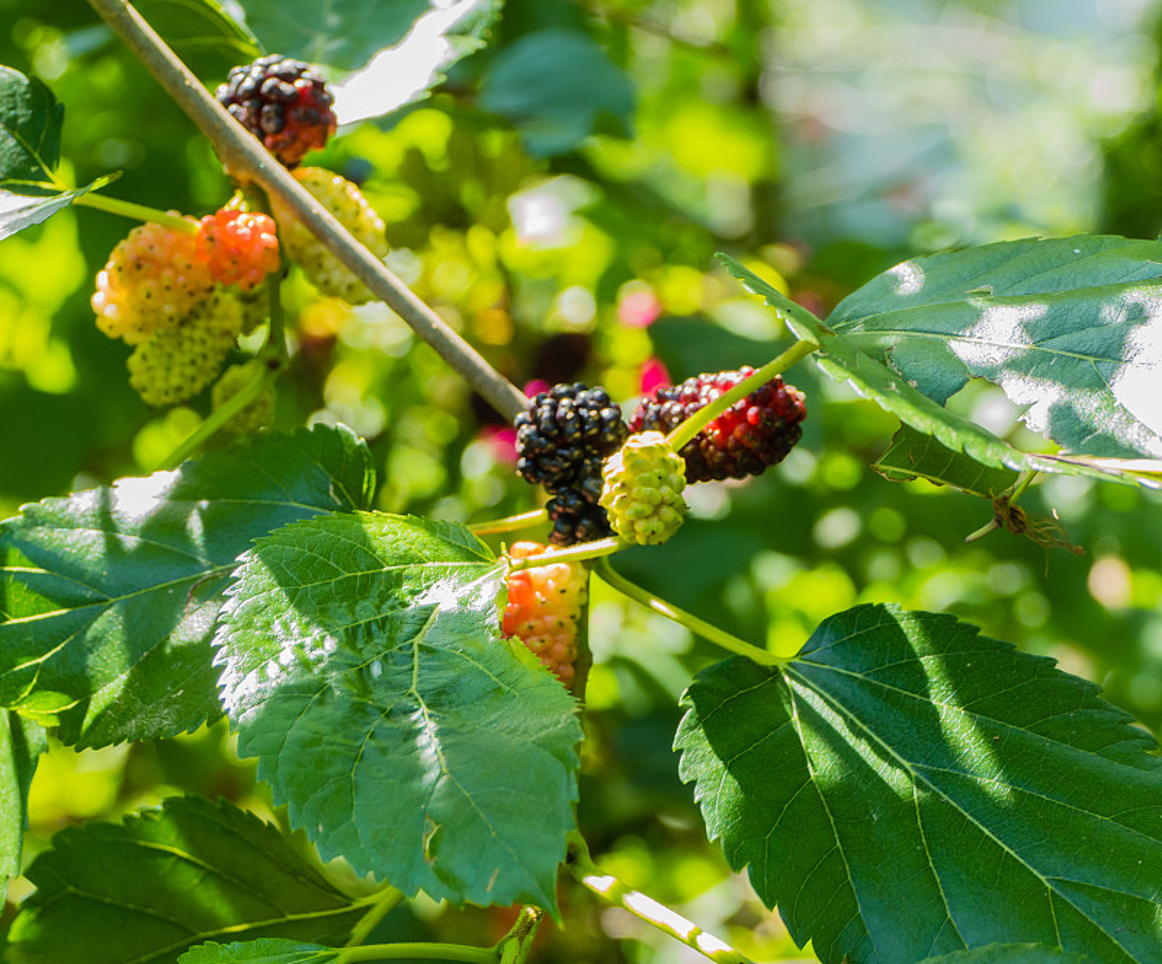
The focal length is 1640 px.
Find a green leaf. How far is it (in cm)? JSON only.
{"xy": [909, 398], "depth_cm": 18.4}
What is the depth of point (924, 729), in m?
0.205
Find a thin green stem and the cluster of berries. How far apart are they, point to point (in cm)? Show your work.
Thin green stem: at (686, 617), depth ~ 21.2 cm
Cluster of berries: at (231, 251), depth ~ 23.3 cm
Offset across the image ~ 8.1 cm
Depth offset = 23.3 - 21.2 = 2.1 cm
Distance = sqrt(offset across the image**2 + depth offset**2) = sqrt(8.1**2 + 2.1**2) = 8.4 cm
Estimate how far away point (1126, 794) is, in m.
0.196
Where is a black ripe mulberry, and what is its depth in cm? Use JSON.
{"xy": [732, 429], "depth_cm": 21.6}
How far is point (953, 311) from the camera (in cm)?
20.2
